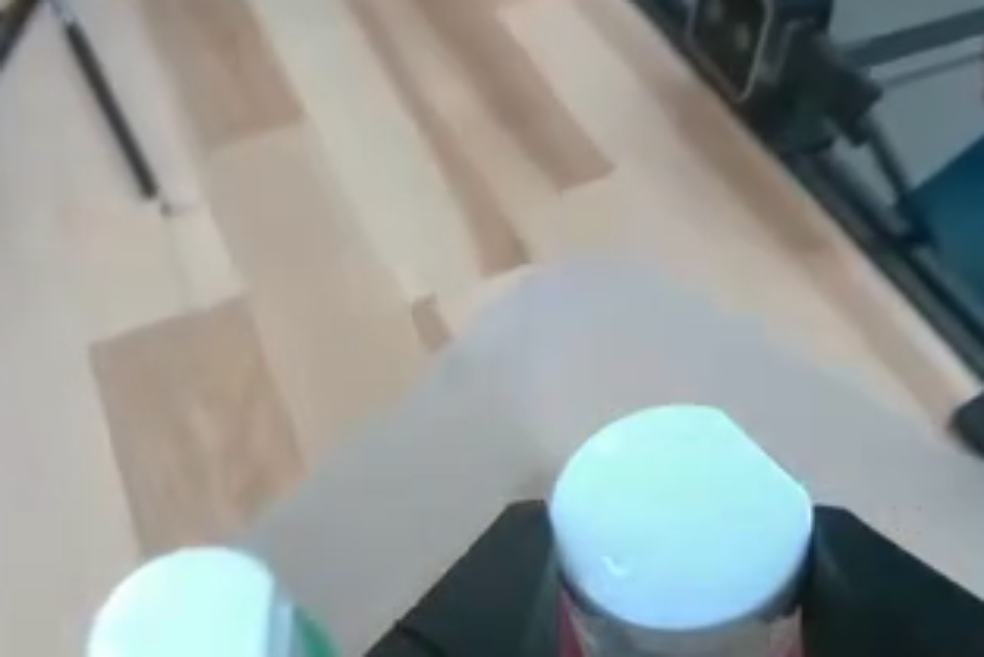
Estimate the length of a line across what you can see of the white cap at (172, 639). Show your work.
Real size ≈ 2.7 cm
Edge pixels: (88, 643), (292, 635)
Size in pixels = √((292 − 88)² + (643 − 635)²) = 204 px
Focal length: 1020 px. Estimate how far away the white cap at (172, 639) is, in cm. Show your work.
Distance = focal length × real size / size in pixels = 1020 × 2.7 / 204 = 13.5 cm
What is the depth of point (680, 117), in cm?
37.2
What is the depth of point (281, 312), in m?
0.307
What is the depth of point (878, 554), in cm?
9.3
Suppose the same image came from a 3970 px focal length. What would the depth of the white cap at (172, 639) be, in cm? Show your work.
Distance = focal length × real size / size in pixels = 3970 × 2.7 / 204 = 52.5 cm
